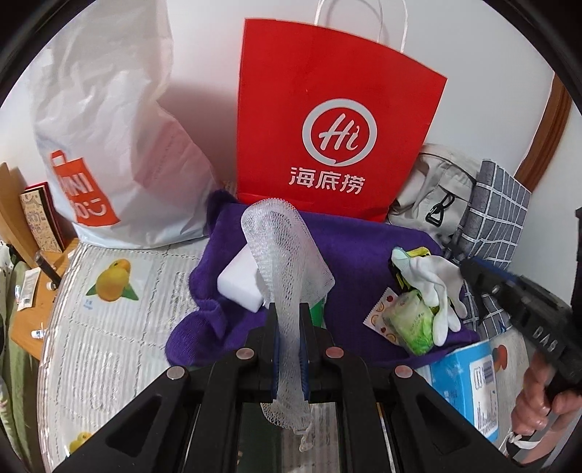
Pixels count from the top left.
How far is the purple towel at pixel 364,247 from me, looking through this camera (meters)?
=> 0.321 m
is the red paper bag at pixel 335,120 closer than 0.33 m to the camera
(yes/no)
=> Yes
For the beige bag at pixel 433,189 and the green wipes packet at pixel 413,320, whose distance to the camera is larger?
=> The beige bag
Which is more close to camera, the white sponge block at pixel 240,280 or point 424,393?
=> Point 424,393
